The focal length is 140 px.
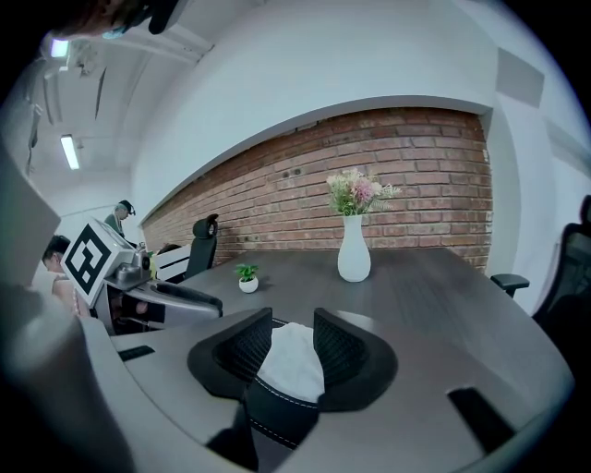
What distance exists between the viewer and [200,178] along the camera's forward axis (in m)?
1.048

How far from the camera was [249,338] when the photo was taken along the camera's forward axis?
75 millimetres

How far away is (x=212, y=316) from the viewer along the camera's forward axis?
130 mm

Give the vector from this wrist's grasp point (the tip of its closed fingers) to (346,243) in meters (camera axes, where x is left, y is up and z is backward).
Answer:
(-0.167, 0.043, -0.296)

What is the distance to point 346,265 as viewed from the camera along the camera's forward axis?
1.324ft

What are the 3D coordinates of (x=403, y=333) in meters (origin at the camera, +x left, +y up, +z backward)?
(-0.060, -0.051, -0.056)

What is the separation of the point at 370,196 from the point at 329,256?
39.3 cm

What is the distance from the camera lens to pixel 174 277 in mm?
1006

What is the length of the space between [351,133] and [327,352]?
0.802 metres

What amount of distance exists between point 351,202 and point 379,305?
10.18 inches

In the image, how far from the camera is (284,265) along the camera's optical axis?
622mm

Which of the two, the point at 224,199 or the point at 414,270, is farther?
the point at 224,199

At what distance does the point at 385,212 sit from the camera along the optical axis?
58.3 centimetres

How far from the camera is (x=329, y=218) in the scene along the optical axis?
0.704 metres

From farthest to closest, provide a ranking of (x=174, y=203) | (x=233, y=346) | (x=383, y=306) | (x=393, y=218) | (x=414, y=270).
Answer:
(x=174, y=203) → (x=393, y=218) → (x=414, y=270) → (x=383, y=306) → (x=233, y=346)

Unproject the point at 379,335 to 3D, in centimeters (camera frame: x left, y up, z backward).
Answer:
(-4.6, -5.1, -5.9)

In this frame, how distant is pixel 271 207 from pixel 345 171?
0.466 meters

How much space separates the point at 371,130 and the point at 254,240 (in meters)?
0.934

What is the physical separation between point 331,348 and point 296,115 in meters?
0.768

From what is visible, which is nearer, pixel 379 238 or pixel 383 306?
pixel 383 306

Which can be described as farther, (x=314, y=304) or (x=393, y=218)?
(x=393, y=218)

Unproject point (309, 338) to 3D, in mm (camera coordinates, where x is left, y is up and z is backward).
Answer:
(-17, -99, -122)

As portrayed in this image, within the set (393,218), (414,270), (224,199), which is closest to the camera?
(414,270)

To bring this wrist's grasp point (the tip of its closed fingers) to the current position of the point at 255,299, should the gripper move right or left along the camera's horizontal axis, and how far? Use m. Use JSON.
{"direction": "left", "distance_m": 0.106}

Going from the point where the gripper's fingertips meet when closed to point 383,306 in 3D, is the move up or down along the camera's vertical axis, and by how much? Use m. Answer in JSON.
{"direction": "down", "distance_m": 0.103}

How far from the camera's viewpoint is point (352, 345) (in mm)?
63

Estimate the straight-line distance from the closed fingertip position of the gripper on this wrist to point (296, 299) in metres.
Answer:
0.284
